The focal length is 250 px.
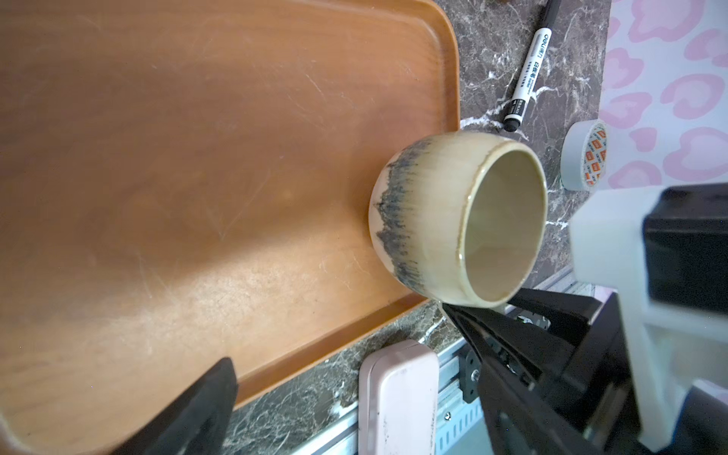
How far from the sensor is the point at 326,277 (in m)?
0.184

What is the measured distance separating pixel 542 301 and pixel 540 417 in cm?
11.0

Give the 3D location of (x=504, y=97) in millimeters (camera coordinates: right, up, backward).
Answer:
(159, 129, -270)

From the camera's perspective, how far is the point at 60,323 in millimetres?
115

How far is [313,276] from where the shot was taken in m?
0.179

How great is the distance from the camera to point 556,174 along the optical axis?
359 millimetres

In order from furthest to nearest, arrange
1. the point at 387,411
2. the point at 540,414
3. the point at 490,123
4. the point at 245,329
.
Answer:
the point at 490,123 → the point at 387,411 → the point at 245,329 → the point at 540,414

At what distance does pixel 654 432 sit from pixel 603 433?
0.017 m

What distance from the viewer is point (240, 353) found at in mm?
160

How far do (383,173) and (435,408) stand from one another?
0.203 meters

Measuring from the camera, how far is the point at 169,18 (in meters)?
0.120

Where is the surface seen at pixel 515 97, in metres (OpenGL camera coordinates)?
(0.168, 0.127, -0.266)

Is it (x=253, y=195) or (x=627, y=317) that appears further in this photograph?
(x=253, y=195)

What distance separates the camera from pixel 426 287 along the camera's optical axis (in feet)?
0.465

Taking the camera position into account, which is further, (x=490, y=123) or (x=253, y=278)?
(x=490, y=123)

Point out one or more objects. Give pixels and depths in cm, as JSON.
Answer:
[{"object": "beige cup", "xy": [425, 216], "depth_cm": 13.0}]

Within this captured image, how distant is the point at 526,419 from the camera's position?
70 mm

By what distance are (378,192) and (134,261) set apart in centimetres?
13.6
